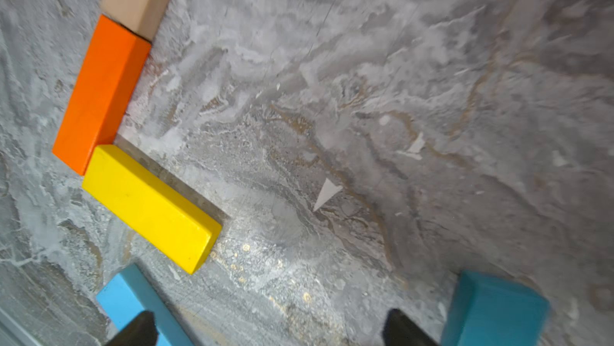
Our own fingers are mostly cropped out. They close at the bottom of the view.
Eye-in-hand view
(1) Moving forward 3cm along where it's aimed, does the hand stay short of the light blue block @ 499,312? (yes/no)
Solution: no
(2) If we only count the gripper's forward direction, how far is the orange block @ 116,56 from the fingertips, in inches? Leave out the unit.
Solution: 4.0
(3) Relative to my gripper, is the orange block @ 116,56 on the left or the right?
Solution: left
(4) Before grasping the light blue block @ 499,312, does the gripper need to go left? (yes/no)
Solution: no
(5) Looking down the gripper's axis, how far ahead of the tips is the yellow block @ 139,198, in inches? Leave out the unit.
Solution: 2.8
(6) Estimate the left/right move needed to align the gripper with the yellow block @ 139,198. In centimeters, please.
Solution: 8.1 left
